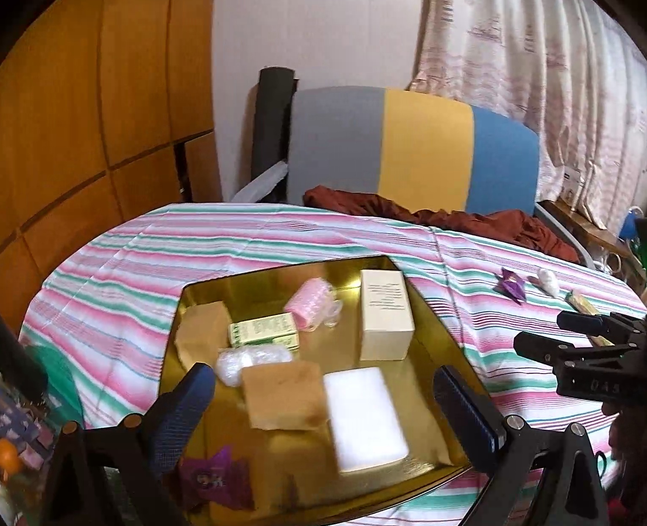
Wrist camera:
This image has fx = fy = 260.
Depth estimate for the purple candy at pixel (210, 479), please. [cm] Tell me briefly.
About 13.2 centimetres from the camera.

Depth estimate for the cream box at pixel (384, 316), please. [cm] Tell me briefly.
It's 24.9 centimetres away.

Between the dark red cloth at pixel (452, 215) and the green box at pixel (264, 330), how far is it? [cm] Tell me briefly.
About 49.0 centimetres apart.

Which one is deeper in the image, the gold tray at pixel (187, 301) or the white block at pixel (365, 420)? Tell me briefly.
The gold tray.

